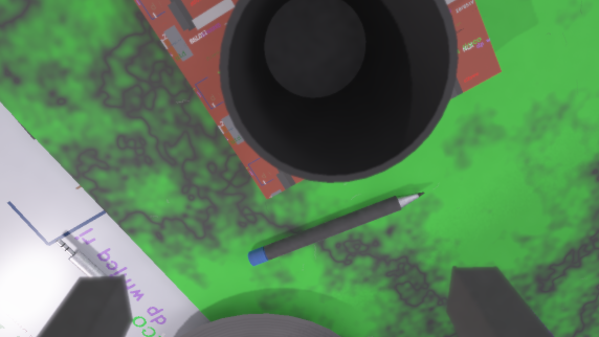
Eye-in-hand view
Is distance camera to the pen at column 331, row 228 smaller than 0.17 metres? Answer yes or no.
No.
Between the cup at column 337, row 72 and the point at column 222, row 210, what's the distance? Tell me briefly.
It comes to 0.118 metres.
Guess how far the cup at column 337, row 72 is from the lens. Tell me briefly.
0.232 metres from the camera.
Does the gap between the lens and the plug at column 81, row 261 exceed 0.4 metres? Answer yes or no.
No.
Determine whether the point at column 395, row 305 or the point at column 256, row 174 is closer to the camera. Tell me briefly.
That would be the point at column 256, row 174.
